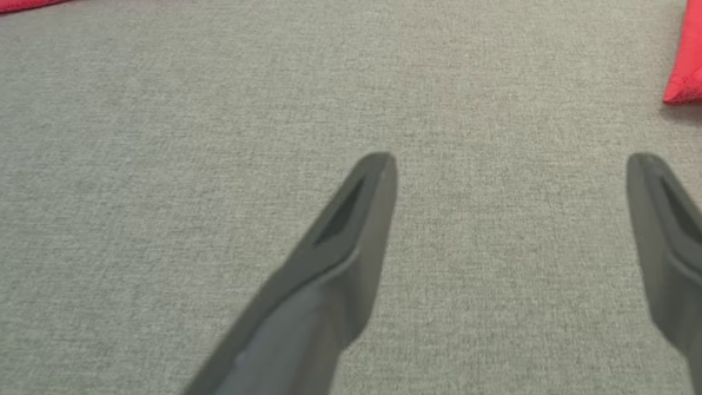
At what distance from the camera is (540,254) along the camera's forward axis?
21.8 centimetres

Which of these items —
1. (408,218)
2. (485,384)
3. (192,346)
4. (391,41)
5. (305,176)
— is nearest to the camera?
(485,384)

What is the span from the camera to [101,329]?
0.223 metres

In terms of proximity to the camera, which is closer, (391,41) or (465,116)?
(465,116)

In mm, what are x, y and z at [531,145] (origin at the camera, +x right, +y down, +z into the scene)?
(83, -23, 256)

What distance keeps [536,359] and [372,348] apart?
56mm

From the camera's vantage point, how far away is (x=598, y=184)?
9.28 inches

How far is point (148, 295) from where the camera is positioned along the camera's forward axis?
9.00 inches

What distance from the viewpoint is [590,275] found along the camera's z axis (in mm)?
209

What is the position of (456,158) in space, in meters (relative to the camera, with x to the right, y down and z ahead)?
(0.047, -0.017, 0.256)

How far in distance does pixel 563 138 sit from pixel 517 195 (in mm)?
44

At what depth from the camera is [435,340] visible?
0.667 feet

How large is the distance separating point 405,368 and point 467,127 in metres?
0.119

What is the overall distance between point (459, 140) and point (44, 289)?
16.8cm

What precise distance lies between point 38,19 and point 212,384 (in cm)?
38.6

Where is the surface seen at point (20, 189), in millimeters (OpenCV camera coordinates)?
(-133, -5, 271)

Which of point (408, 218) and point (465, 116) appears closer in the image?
point (408, 218)

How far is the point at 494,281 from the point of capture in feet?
0.701

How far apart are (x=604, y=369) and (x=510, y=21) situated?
0.228m

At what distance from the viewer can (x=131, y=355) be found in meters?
0.215

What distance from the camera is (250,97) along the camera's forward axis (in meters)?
0.301

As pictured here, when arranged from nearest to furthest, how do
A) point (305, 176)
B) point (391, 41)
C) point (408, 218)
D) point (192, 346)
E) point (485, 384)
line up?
point (485, 384) < point (192, 346) < point (408, 218) < point (305, 176) < point (391, 41)

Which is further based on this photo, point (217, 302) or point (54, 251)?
point (54, 251)
